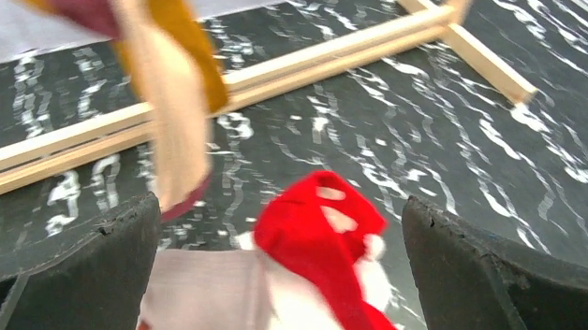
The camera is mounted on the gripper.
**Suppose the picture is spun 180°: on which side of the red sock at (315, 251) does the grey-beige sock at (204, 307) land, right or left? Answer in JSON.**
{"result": "right"}

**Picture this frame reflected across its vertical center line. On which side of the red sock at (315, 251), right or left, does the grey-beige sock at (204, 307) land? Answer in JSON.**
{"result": "right"}

